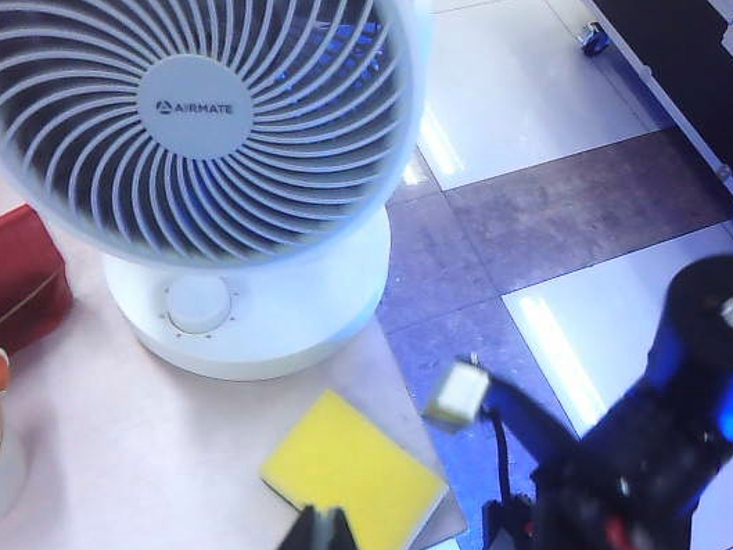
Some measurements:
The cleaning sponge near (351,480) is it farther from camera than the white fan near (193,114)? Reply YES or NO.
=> YES
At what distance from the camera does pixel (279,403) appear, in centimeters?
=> 44.6
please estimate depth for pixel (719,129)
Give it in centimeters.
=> 143.3
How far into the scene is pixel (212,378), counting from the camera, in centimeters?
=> 45.3
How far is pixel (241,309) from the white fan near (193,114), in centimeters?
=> 19.0
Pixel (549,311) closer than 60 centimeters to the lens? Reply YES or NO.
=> NO
